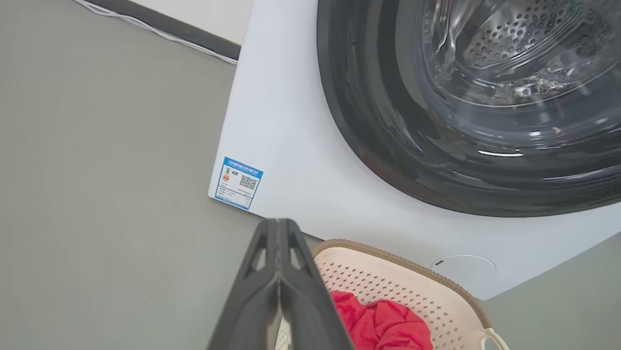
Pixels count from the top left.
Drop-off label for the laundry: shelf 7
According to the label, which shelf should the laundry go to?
The laundry should go to shelf 7.
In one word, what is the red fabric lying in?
Basket
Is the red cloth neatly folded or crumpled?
Crumpled up
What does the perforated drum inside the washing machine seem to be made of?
It seems to be made of shiny metal.
For the basket at (454, 328) and pixel (534, 47), how much farther from the camera is the first? In centimeters, please. Digits only.
14.7
